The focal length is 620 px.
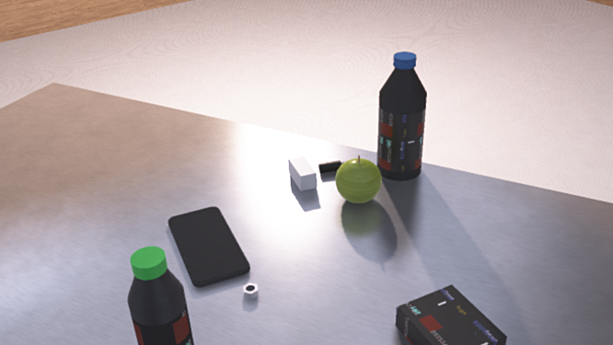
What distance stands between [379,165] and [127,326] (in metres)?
0.417

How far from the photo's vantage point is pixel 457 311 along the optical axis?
627 mm

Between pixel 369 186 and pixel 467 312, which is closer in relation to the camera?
pixel 467 312

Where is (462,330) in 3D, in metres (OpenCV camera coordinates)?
(0.152, 0.154, 0.605)

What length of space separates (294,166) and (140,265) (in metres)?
0.386

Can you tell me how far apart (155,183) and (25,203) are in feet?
0.590

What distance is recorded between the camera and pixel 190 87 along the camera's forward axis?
2.728 m

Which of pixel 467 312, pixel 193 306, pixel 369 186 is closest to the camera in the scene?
pixel 467 312

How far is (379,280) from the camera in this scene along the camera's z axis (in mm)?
713

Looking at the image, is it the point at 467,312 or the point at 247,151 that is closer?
the point at 467,312

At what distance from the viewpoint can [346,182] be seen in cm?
81.5

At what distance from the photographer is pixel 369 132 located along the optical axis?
2320mm

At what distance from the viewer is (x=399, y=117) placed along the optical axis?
83.7 centimetres

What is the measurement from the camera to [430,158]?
2148 millimetres

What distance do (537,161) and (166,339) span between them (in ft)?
5.930

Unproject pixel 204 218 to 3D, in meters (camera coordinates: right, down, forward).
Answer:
(-0.133, 0.060, 0.812)

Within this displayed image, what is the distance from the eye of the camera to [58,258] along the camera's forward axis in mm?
764

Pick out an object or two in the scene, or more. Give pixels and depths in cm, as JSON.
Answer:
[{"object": "bottle", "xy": [401, 120], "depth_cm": 83.9}, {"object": "plug", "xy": [329, 166], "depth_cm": 90.8}, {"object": "phone", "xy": [208, 247], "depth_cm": 76.1}]
